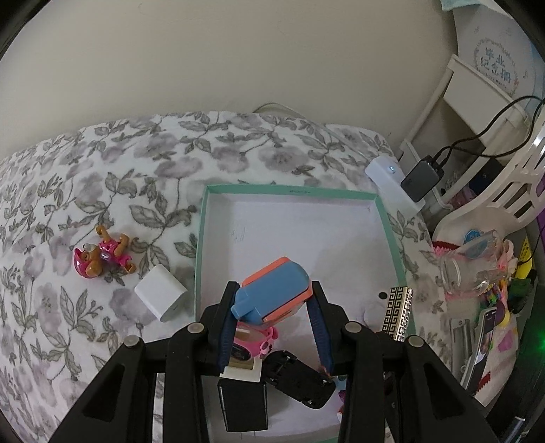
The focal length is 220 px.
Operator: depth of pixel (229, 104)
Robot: Maybe 39.1cm.
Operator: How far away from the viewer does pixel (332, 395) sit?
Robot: 16.6cm.
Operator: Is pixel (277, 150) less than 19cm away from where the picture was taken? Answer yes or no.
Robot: no
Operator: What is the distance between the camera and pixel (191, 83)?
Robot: That's 33.8cm.
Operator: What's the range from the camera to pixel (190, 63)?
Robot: The depth is 30.4cm.
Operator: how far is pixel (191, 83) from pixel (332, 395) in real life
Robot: Somewhere around 53.2cm.
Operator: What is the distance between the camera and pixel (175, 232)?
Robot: I'd estimate 24.0cm.
